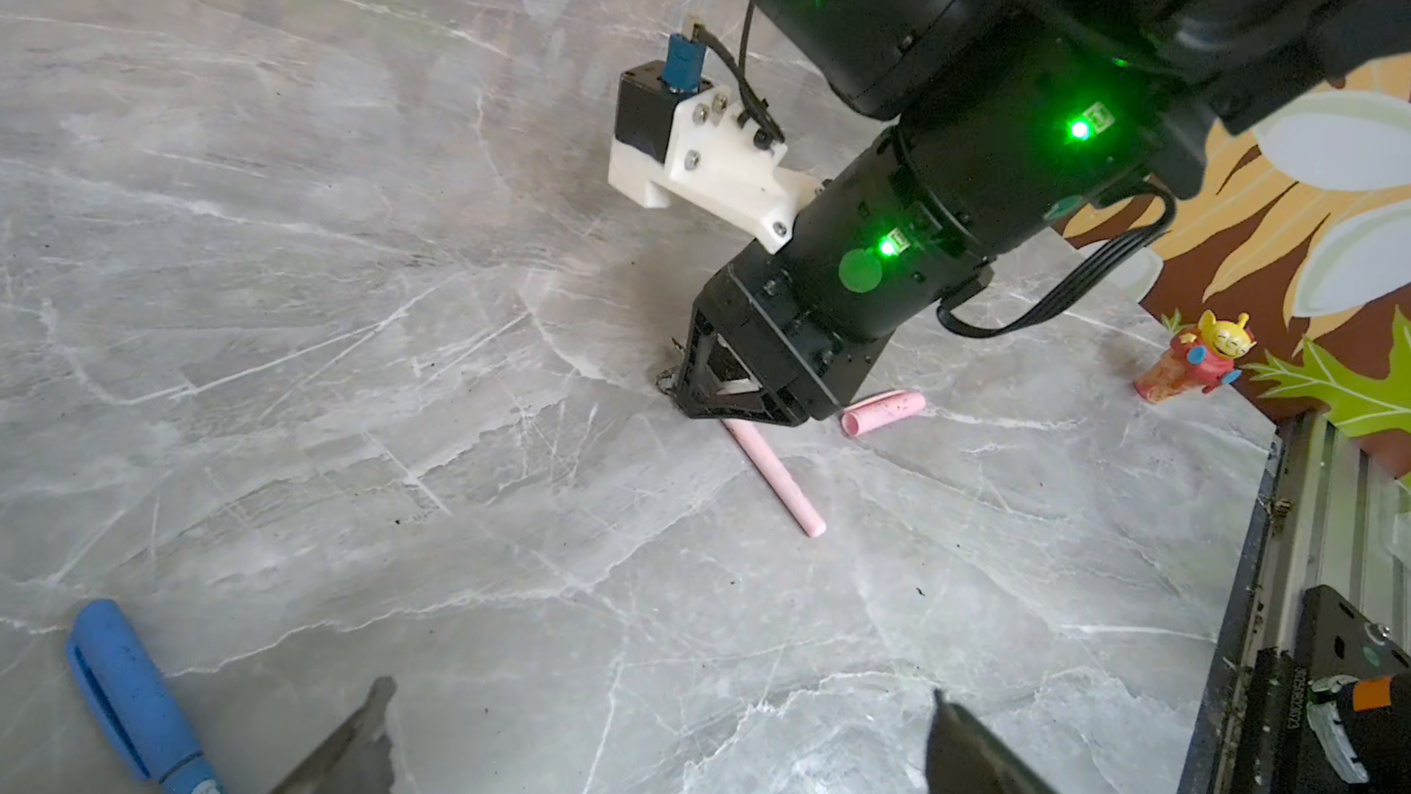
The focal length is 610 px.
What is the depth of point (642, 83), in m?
0.241
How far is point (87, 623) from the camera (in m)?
0.192
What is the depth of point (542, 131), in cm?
39.9
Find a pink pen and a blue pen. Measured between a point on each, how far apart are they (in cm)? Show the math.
Pink pen: at (797, 498), depth ~ 30.6 cm
Blue pen: at (142, 719), depth ~ 18.5 cm
Gap in the image plane ~ 23.2 cm
Depth gap = 30.6 - 18.5 = 12.1 cm
Straight-line distance = sqrt(gap in the image plane**2 + depth gap**2) = sqrt(23.2**2 + 12.1**2) = 26.2 cm
